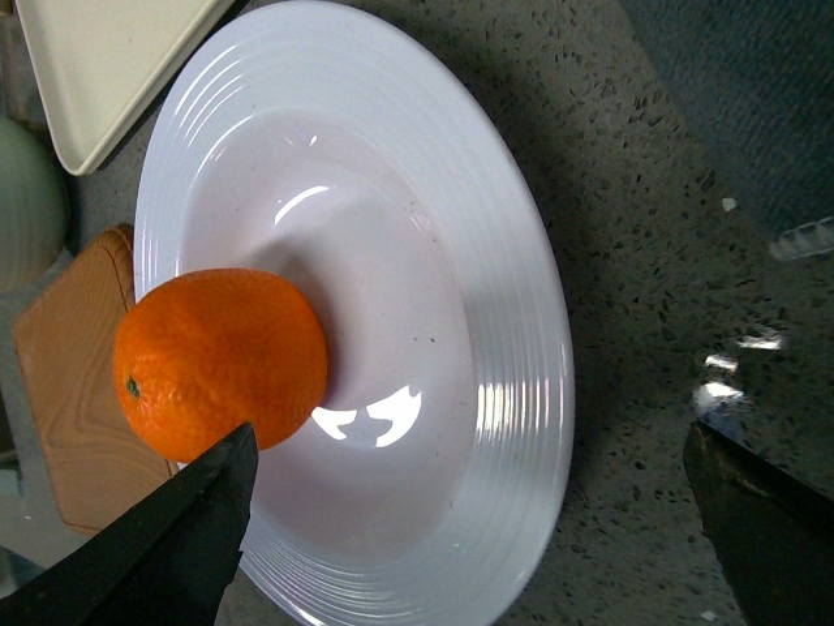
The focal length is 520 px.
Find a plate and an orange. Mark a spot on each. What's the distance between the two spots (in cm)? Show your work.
Plate: at (322, 157), depth: about 17.9 cm
Orange: at (222, 348), depth: about 16.4 cm
Difference across the image: about 7.2 cm
Depth difference = 17.9 - 16.4 = 1.5 cm
Straight-line distance = sqrt(difference across the image^2 + depth difference^2) = sqrt(7.2^2 + 1.5^2) = 7.4 cm
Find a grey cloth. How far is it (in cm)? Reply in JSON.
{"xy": [746, 68], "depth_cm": 10.3}
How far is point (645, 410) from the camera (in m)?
0.137
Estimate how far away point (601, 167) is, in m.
0.134
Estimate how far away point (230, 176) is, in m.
0.203
